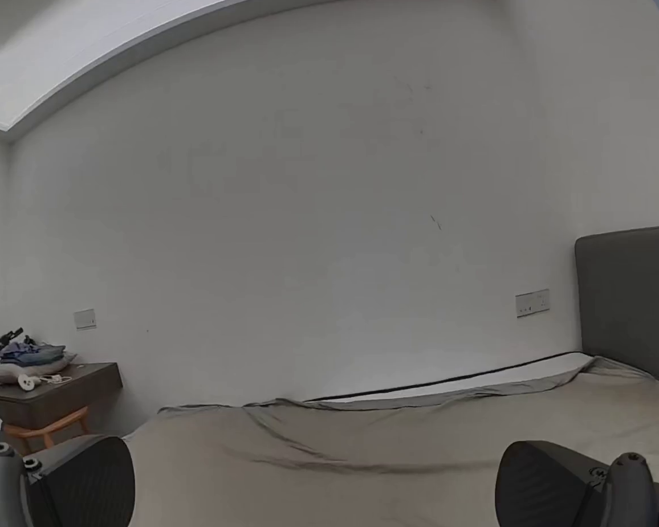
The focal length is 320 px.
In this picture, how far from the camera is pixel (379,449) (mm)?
811 mm
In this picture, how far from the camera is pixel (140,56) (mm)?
1372 mm
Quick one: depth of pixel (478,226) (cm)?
127.0 cm
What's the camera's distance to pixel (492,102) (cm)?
126.7 cm
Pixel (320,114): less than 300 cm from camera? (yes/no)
yes
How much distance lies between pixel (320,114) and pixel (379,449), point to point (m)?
1.296 m
